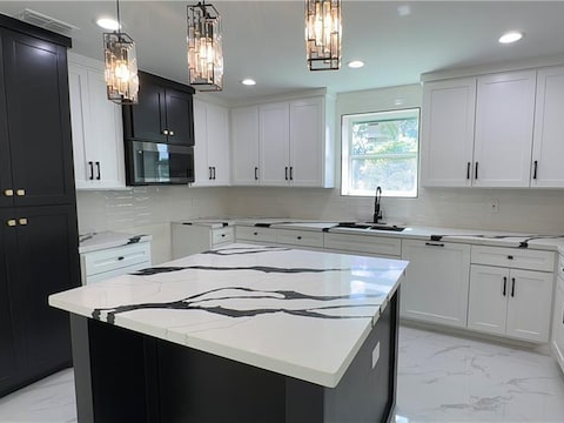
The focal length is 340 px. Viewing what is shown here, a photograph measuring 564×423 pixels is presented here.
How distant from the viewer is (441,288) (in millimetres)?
2975

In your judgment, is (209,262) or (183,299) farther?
(209,262)

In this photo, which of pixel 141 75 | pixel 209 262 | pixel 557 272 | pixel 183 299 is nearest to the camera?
pixel 183 299

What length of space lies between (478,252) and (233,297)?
2320 mm

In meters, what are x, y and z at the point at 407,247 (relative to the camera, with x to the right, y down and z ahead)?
(1.18, 0.34, 3.11)

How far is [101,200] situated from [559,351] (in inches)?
160

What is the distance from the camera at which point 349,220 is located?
4.09 m

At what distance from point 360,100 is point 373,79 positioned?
1.72ft

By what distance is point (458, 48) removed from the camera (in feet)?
8.27

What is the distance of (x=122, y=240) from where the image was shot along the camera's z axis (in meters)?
3.01

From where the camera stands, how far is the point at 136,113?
3.25m

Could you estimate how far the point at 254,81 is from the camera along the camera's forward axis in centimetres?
355

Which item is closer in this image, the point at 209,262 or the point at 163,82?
the point at 209,262

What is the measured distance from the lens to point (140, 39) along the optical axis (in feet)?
8.29

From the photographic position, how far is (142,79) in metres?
3.29

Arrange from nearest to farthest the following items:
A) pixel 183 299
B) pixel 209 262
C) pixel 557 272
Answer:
pixel 183 299 → pixel 209 262 → pixel 557 272

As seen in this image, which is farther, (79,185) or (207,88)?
(79,185)

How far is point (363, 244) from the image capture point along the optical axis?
3.32 meters

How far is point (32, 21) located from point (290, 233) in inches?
107

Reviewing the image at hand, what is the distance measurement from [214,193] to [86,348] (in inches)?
138

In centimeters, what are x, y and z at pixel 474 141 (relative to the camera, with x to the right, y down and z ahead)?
(178, -65, 300)

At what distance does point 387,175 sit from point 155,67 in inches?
104

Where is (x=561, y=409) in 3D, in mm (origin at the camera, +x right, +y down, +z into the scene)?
(1751, 1242, 2004)
